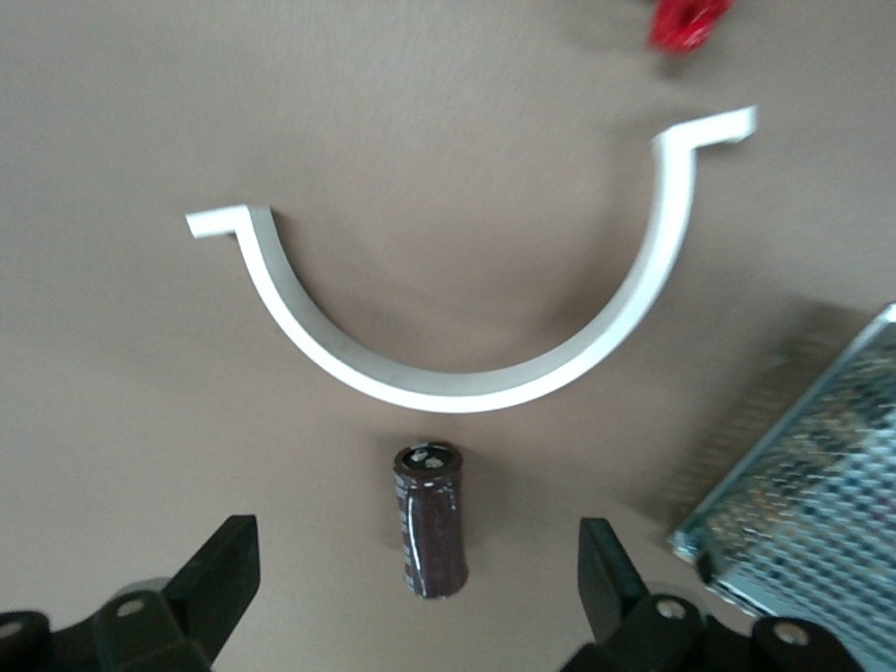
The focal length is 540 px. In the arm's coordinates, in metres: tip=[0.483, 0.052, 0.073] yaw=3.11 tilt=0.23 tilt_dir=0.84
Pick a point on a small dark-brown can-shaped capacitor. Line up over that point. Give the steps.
Small dark-brown can-shaped capacitor: at (427, 468)
Going straight down, the gripper lands at: (455, 436)
Offset right in the image ≈ -0.011 m
Offset up in the image ≈ -0.008 m
Image right, in the arm's axes = (cos(yaw), sin(yaw)) = (cos(3.11), sin(3.11)) = (-1.000, 0.032)
Image up, in the arm's axes = (-sin(yaw), cos(yaw)) = (-0.032, -1.000)
Move = offset right × image right + offset up × image up = -0.011 × (-1.000, 0.032) + (-0.008) × (-0.032, -1.000) = (0.011, 0.008) m
Target = tip + move = (0.483, 0.052) + (0.011, 0.008) = (0.494, 0.060) m
Distance to move = √(0.011² + 0.008²) = 0.014 m
Lined up already (within 0.02 m)? 0.014 < 0.02, so yes
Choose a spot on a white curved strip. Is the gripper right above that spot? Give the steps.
White curved strip: at (384, 378)
Going straight down, the gripper lands at: (455, 436)
Offset right in the image ≈ -0.024 m
Offset up in the image ≈ 0.034 m
Image right, in the arm's axes = (cos(yaw), sin(yaw)) = (cos(3.11), sin(3.11)) = (-1.000, 0.032)
Image up, in the arm's axes = (-sin(yaw), cos(yaw)) = (-0.032, -1.000)
Move = offset right × image right + offset up × image up = -0.024 × (-1.000, 0.032) + 0.034 × (-0.032, -1.000) = (0.023, -0.035) m
Target = tip + move = (0.483, 0.052) + (0.023, -0.035) = (0.506, 0.017) m
Distance to move = √(0.023² + (-0.035)²) = 0.042 m
Lined up (within 0.02 m)? 0.042 ≥ 0.02, so no
